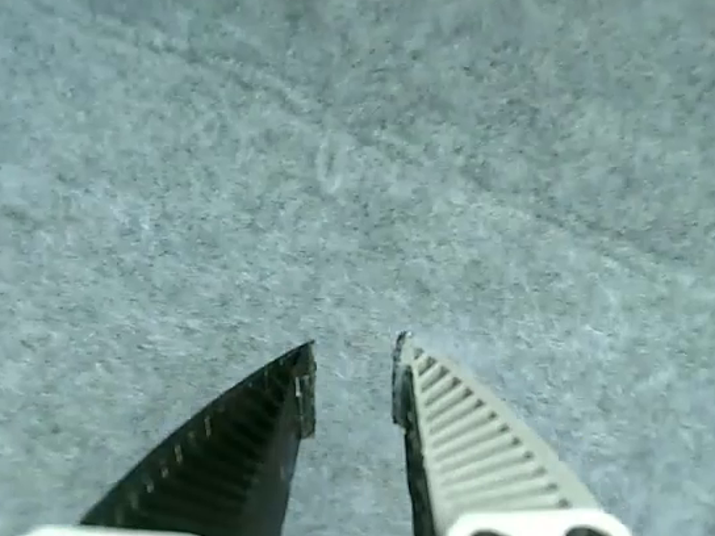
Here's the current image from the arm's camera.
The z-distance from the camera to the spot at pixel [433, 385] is 0.116 metres.
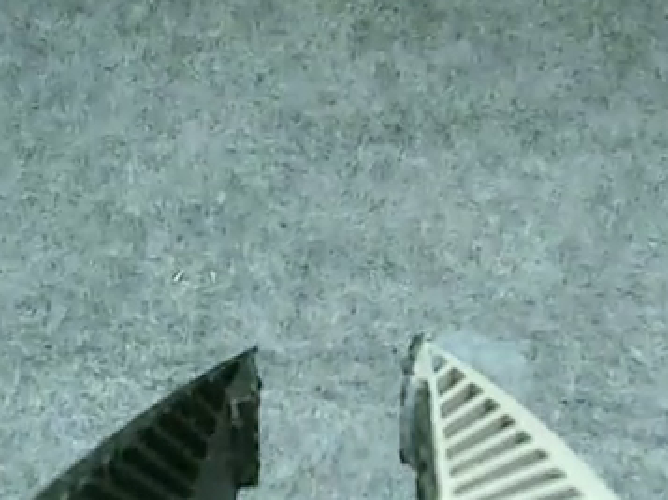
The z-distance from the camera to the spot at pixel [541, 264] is 0.202 metres.
